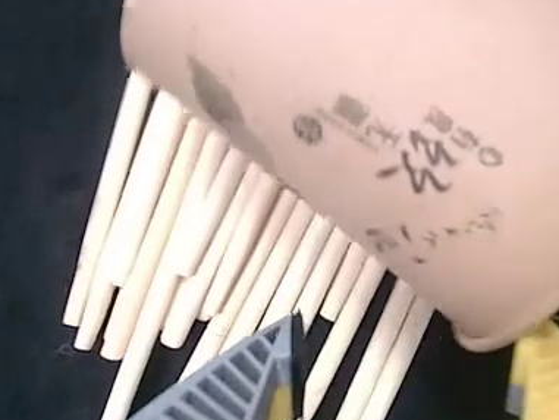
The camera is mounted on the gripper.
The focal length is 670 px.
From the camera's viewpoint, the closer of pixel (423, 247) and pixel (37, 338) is pixel (423, 247).
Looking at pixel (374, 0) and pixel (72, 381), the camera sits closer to pixel (374, 0).
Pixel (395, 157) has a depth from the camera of 10.6 centimetres.
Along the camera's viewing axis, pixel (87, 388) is 17.5 centimetres out.
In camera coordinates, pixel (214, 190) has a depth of 17.2 centimetres.
